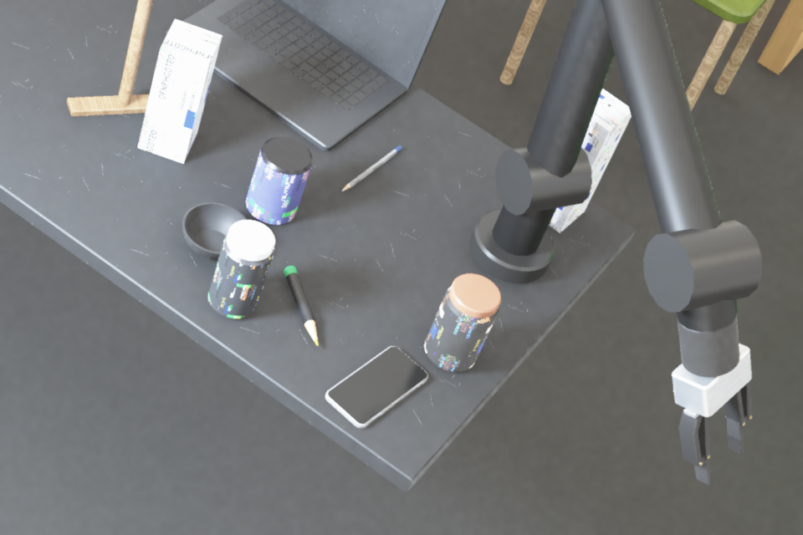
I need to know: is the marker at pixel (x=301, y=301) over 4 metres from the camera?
nope
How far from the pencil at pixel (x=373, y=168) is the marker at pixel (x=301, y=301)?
around 0.32 metres
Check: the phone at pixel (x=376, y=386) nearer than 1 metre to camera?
nope
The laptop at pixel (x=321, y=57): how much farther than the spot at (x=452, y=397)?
around 0.38 metres
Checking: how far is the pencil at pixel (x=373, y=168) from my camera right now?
around 2.65 metres
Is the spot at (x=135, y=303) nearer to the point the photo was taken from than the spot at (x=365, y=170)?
nope
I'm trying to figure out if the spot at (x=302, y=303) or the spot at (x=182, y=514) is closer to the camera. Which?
the spot at (x=302, y=303)
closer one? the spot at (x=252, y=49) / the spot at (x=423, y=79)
the spot at (x=252, y=49)
